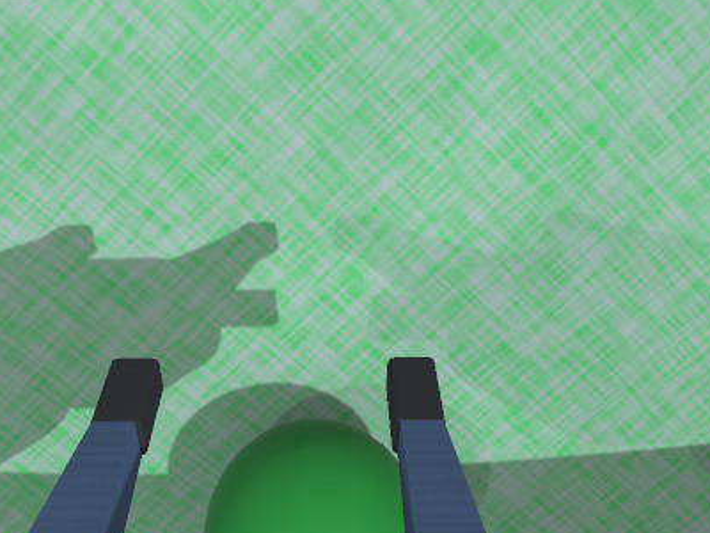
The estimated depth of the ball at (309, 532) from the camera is 19.3 centimetres.
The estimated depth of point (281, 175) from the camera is 21.4 centimetres.
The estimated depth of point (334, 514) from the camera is 19.6 centimetres.
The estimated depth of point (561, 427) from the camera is 25.9 centimetres.
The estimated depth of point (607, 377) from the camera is 25.3 centimetres.
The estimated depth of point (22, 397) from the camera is 23.5 centimetres.
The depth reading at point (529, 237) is 23.0 centimetres.
